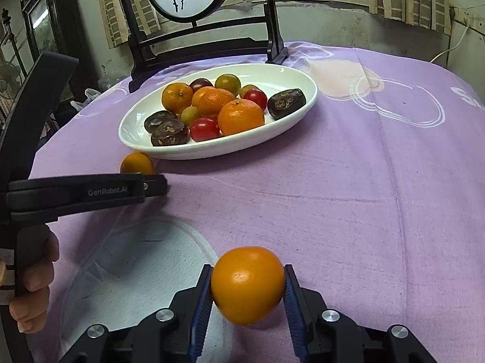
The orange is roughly 34 millimeters across.
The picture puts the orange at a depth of 97 millimeters.
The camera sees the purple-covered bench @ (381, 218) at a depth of 161 millimeters.
